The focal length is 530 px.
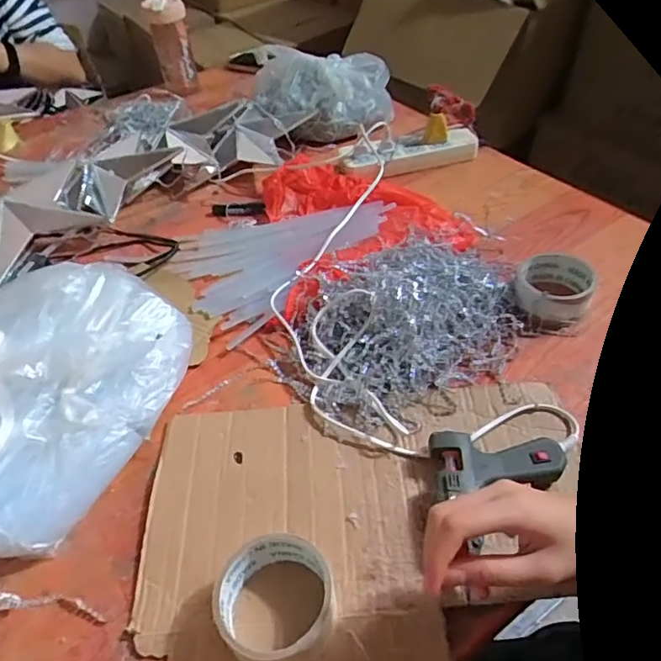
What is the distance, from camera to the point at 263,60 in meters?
1.154

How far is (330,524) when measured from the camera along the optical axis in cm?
44.8

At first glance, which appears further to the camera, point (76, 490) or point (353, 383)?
point (353, 383)

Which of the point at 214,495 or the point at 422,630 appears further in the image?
the point at 214,495

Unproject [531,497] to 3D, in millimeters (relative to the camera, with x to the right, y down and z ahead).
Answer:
(120, 100, 315)

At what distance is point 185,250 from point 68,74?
0.951 meters

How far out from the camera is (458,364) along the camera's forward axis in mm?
549

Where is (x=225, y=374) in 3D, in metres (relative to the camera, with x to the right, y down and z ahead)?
(-0.115, 0.049, 0.583)

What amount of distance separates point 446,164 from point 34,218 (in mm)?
645

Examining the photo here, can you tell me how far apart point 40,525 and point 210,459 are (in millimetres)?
144

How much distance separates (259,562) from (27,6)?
1492 mm

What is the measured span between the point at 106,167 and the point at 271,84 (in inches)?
15.77

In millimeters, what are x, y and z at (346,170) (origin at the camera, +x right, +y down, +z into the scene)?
(27, -259, 852)

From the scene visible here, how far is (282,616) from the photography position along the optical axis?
0.395 meters

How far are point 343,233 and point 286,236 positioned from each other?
8.2 centimetres

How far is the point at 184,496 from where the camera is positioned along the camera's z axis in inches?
18.37

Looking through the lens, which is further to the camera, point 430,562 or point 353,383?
point 353,383

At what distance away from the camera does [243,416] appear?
0.533 meters

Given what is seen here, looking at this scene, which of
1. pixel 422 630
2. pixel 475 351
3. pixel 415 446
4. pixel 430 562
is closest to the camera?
pixel 430 562

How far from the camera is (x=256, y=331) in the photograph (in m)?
0.621

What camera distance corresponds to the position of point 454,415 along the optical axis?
51.5 centimetres

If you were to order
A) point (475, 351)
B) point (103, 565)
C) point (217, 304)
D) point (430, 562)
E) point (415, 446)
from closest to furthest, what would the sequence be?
point (430, 562) < point (103, 565) < point (415, 446) < point (475, 351) < point (217, 304)

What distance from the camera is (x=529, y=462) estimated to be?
1.472 feet
